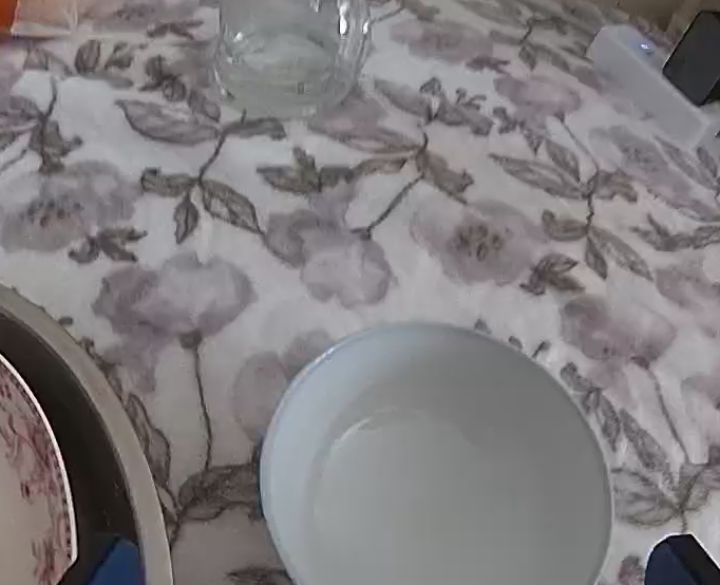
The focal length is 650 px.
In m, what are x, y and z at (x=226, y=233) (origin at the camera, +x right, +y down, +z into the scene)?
(-0.062, -0.028, 0.297)

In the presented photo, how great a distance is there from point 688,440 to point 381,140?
225 mm

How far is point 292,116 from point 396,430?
20.1 centimetres

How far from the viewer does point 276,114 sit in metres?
0.351

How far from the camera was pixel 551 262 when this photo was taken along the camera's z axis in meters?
0.314

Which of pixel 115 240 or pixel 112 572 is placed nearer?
pixel 112 572

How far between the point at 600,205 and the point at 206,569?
0.289m

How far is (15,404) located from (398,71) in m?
0.309

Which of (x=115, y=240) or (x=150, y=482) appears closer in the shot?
(x=150, y=482)

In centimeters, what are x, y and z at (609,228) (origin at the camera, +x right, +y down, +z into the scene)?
(14.2, -3.9, 35.1)

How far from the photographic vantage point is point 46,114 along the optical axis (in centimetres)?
32.2

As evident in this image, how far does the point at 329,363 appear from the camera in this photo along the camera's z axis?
20.8 centimetres

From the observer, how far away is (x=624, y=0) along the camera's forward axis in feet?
1.927

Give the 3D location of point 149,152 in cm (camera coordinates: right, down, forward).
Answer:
(-10.9, -7.4, 31.8)

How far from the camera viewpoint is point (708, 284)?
1.128 feet

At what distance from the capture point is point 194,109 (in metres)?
0.339

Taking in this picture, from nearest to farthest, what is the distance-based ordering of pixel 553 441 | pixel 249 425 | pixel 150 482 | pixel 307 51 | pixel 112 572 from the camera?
pixel 112 572 < pixel 150 482 < pixel 553 441 < pixel 249 425 < pixel 307 51

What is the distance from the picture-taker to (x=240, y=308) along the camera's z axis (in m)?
0.274

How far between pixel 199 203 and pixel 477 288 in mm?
140

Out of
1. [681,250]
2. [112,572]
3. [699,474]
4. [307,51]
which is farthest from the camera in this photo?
[681,250]

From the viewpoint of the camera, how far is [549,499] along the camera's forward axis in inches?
8.25

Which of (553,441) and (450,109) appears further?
(450,109)

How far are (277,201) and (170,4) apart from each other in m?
0.207
